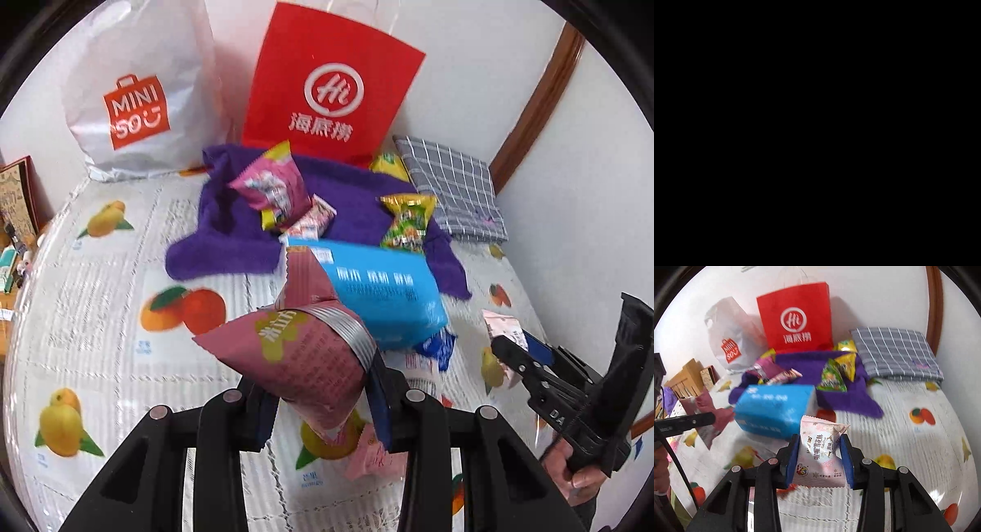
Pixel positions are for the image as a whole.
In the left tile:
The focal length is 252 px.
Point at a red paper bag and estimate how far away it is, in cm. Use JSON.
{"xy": [331, 82], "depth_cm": 26.2}
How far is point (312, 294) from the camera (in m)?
0.10
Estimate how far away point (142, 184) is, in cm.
27.0
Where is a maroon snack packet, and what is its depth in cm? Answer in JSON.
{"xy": [302, 356], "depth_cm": 7.3}
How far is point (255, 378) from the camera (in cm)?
6.6
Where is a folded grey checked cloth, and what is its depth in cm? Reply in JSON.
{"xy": [454, 188], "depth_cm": 47.3}
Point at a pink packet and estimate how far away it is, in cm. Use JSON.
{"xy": [270, 188], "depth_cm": 23.7}
